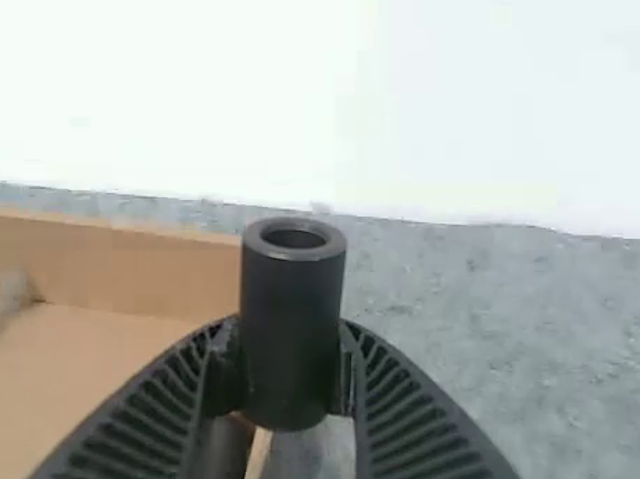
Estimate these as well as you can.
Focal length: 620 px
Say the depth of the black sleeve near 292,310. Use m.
About 0.106 m.
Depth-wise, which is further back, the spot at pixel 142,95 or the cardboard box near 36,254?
The spot at pixel 142,95 is further away.
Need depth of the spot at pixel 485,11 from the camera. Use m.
Depth: 0.311 m.
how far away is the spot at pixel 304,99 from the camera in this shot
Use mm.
Depth: 340 mm.
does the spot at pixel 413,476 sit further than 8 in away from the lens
no
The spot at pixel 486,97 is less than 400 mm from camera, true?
yes
